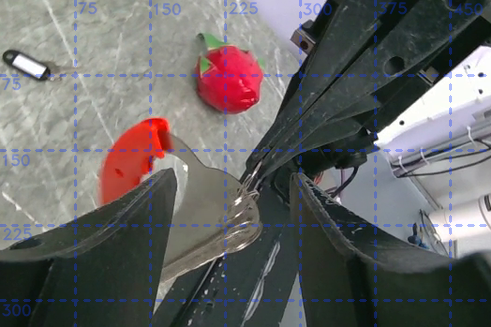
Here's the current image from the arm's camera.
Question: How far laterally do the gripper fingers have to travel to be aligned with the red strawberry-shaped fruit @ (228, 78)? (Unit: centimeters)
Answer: left 2.1 centimetres

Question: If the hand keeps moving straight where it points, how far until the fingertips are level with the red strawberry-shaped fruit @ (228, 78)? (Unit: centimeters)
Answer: approximately 29.1 centimetres

